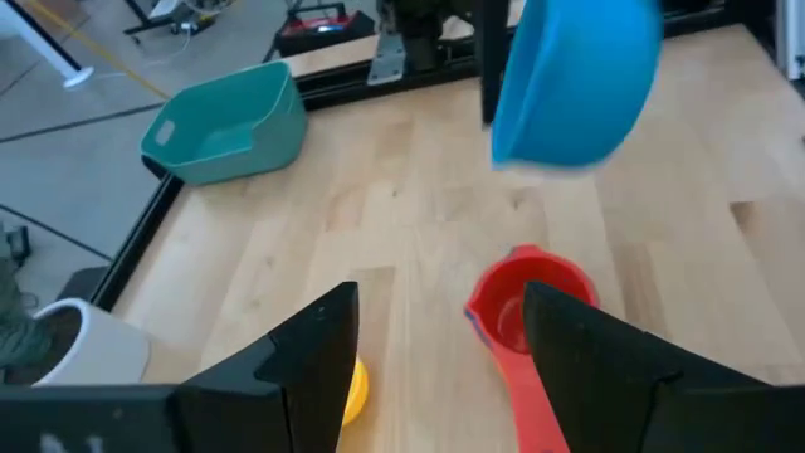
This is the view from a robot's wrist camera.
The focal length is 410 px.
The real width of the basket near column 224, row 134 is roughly 0.212 m.
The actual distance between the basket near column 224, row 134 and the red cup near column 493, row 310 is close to 0.520 m.
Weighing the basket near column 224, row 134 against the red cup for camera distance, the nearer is the red cup.
